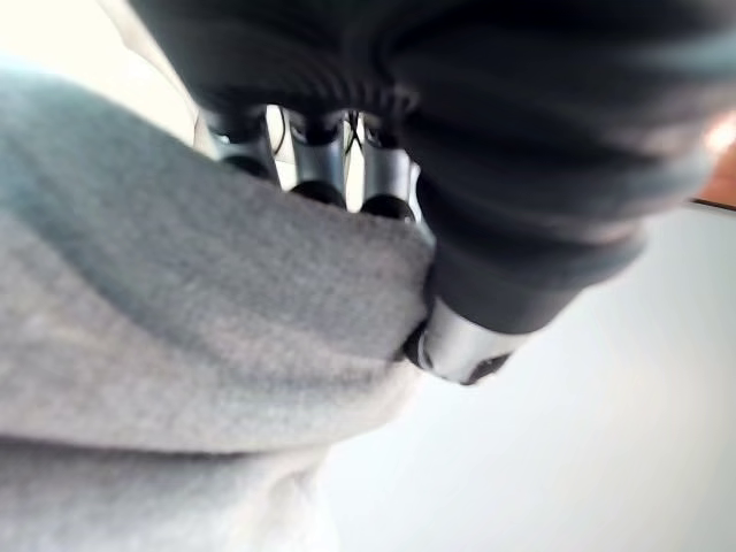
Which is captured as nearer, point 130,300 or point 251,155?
point 130,300

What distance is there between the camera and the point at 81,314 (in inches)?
2.91

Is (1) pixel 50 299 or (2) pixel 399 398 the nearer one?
(1) pixel 50 299

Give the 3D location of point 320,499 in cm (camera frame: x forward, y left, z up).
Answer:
(12.1, 2.0, -7.4)

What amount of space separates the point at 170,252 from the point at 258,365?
0.111 feet

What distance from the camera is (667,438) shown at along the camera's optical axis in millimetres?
833

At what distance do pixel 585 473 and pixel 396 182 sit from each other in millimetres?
984

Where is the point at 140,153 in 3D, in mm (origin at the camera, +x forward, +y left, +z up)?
(78, 53, 30)

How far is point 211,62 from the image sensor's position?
0.209ft

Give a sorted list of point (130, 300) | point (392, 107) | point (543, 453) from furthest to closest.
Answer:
1. point (543, 453)
2. point (130, 300)
3. point (392, 107)

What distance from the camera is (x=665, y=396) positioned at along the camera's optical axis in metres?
0.863

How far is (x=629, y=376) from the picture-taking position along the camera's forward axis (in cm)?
88.6

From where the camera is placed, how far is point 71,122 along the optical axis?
73mm

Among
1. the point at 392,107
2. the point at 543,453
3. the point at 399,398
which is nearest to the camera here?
the point at 392,107

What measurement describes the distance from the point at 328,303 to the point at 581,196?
0.060 meters

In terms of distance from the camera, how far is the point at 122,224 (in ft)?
0.252

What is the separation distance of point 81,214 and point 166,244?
0.017 meters

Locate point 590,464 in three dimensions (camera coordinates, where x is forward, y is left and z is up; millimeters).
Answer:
(835, -514, -427)

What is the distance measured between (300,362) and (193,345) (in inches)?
1.01

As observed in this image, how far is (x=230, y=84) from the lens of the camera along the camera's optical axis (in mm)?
70

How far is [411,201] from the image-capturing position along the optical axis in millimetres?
141

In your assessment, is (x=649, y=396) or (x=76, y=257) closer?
(x=76, y=257)
